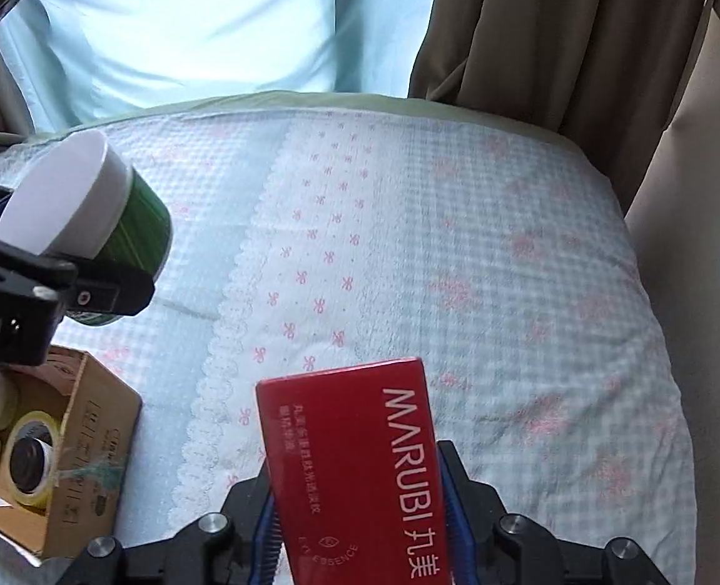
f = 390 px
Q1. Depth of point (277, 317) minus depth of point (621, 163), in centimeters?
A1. -22.8

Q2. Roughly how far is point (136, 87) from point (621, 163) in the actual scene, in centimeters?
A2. 123.6

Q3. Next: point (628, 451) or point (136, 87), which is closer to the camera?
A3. point (628, 451)

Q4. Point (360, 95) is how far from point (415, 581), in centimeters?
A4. 71.0

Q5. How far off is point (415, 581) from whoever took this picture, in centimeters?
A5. 7.2

